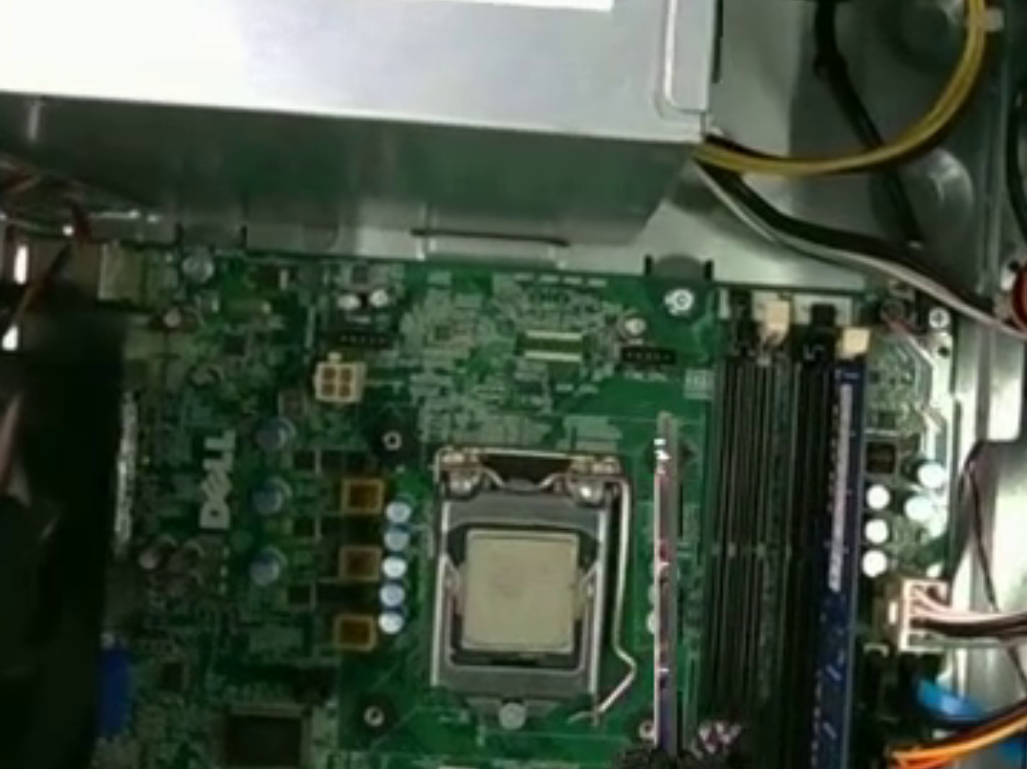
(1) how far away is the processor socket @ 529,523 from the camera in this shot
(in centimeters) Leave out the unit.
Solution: 30.7
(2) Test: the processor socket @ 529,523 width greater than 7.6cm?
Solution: no
